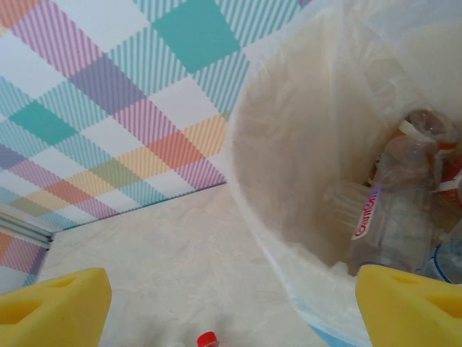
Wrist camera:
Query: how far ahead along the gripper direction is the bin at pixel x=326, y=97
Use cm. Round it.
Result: 24
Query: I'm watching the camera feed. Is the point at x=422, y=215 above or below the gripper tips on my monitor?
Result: above
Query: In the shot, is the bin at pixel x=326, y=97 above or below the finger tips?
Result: above
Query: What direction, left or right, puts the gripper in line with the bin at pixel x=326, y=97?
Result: right
